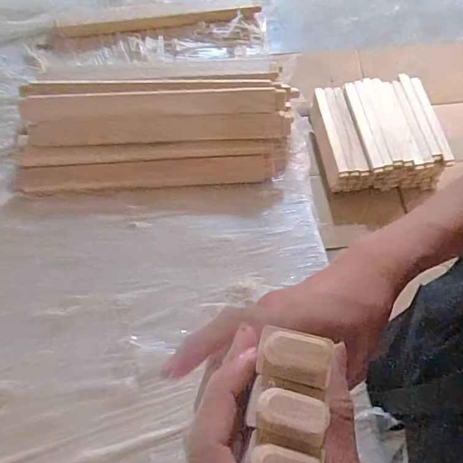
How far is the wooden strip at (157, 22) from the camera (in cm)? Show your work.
Edges: (52, 27), (261, 6)
True size: about 32.1 cm
Size in the image = sqrt((261 - 52)^2 + (27 - 6)^2) = 210 px
Focal length: about 430 px
Depth = focal length * true size / size in the image = 430 * 32.1 / 210 = 65.7 cm
